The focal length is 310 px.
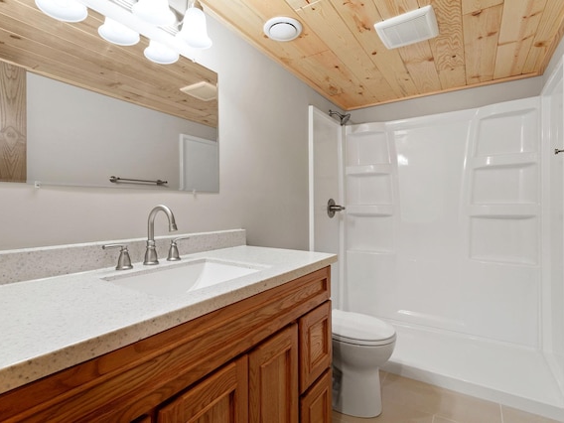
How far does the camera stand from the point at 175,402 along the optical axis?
659 millimetres

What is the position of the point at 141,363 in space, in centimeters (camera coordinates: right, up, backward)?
(-27, -30, -59)

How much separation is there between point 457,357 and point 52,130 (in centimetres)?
265

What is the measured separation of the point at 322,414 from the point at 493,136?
2334mm

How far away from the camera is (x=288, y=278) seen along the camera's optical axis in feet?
3.32

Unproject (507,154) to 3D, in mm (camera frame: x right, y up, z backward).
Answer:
(1691, 429, -2361)

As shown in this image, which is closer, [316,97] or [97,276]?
[97,276]

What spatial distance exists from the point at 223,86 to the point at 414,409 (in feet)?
6.76

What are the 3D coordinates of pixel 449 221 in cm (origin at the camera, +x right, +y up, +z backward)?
(138, -9, -259)

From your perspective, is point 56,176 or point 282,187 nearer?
point 56,176

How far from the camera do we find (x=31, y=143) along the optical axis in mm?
925

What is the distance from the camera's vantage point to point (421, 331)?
8.51ft

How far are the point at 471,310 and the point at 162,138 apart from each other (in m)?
2.58

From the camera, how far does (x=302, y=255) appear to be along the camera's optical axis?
4.30ft

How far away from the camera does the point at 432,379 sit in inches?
77.8

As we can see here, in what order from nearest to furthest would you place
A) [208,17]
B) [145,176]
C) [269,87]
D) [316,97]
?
[145,176] < [208,17] < [269,87] < [316,97]

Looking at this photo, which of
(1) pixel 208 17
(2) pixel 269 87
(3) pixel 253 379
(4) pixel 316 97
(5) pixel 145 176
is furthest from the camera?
(4) pixel 316 97

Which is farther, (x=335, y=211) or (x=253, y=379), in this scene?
(x=335, y=211)

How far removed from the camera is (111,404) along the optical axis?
1.79ft

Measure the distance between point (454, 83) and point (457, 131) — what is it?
38 cm

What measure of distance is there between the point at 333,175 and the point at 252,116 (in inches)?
46.6

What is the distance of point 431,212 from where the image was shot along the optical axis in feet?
8.72

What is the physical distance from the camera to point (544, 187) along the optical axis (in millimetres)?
2223
